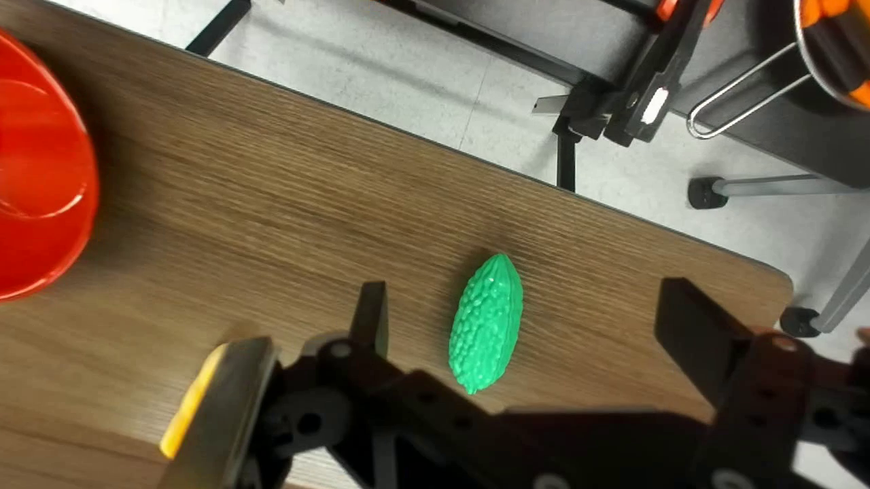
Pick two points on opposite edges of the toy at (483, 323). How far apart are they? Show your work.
Actual size: about 4.4 cm
Opposite edges: (454, 316), (518, 332)
Size in the image = sqrt((518 - 454)^2 + (332 - 316)^2) = 66 px
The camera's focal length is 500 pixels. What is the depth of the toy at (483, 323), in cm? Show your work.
Depth = focal length * actual size / size in the image = 500 * 4.4 / 66 = 33.3 cm
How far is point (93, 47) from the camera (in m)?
0.30
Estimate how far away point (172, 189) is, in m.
0.33
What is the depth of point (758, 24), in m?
0.30
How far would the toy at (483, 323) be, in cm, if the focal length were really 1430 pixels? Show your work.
Depth = focal length * actual size / size in the image = 1430 * 4.4 / 66 = 95.3 cm
